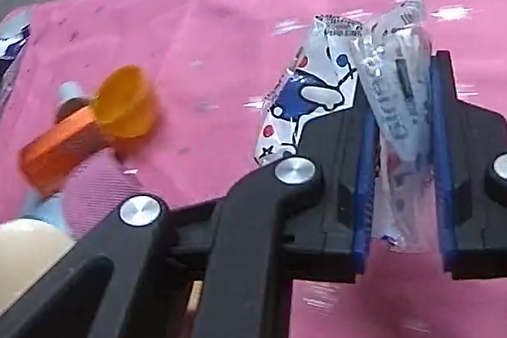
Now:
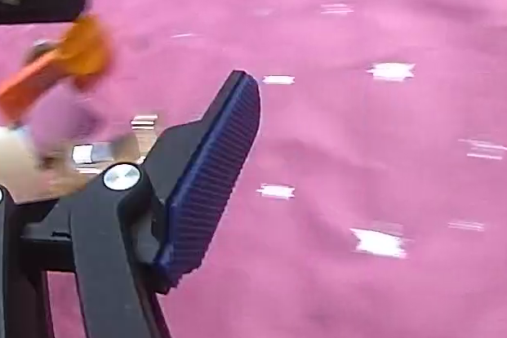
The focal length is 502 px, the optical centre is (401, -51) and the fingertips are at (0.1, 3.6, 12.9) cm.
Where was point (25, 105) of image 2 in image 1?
[60, 175]
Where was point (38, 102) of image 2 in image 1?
[76, 174]
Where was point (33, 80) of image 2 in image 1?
[68, 145]
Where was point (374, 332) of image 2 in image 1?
out of view
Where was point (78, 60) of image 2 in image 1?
[122, 123]
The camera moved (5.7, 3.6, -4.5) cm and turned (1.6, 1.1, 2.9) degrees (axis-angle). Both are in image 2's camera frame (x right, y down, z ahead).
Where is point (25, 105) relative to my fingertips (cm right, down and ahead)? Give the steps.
In image 1: (60, 175)
Lens distortion: too large to triangulate
Depth by eye ≈ 23.8 cm
Right of the camera ≈ -23.6 cm
Down from the camera ≈ 9.8 cm
From the fingertips = (right, down, depth) - fingertips = (-23.6, 9.8, 23.8) - (0.1, 3.6, 12.9) = (-23.7, 6.2, 10.9) cm
Is that point where the fingertips would close? no
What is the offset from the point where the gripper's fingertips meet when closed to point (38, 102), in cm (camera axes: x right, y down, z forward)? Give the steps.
In image 1: (76, 174)
Lens distortion: too large to triangulate
Depth by eye ≈ 24.3 cm
Right of the camera ≈ -22.8 cm
Down from the camera ≈ 9.6 cm
From the fingertips = (right, down, depth) - fingertips = (-22.8, 9.6, 24.3) - (0.1, 3.6, 12.9) = (-22.9, 6.0, 11.4) cm
Is that point where the fingertips would close? no
